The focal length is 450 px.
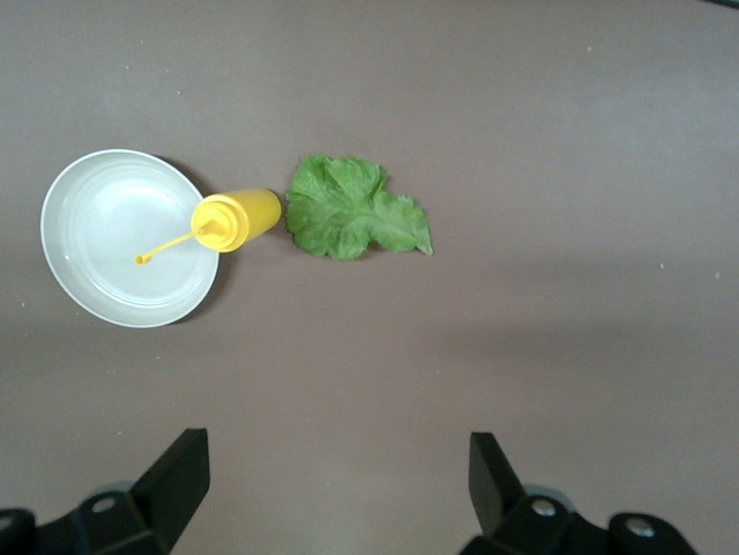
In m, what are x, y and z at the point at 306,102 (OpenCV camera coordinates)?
(-0.070, -0.188, 0.473)

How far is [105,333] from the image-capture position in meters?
0.543

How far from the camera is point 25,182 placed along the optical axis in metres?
0.502

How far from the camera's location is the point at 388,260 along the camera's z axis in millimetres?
511

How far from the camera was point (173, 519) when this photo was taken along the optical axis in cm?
12.3

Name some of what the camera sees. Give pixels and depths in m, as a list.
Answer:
- leaf (352, 211): 0.490 m
- bottle (237, 221): 0.359 m

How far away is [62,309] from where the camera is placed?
1.762ft

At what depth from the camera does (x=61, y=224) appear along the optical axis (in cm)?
49.6

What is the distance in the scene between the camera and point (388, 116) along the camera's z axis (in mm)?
474

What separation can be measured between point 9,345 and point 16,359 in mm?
19

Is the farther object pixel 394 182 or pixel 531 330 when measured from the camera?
pixel 531 330

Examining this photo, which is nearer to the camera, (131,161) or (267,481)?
(131,161)

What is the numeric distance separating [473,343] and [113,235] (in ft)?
1.431

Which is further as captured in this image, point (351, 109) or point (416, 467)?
point (416, 467)

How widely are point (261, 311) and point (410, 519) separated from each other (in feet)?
1.124

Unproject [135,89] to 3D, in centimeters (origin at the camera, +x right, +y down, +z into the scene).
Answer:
(-25.4, -20.3, 47.4)

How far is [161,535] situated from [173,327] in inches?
18.20

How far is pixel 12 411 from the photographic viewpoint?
572 mm
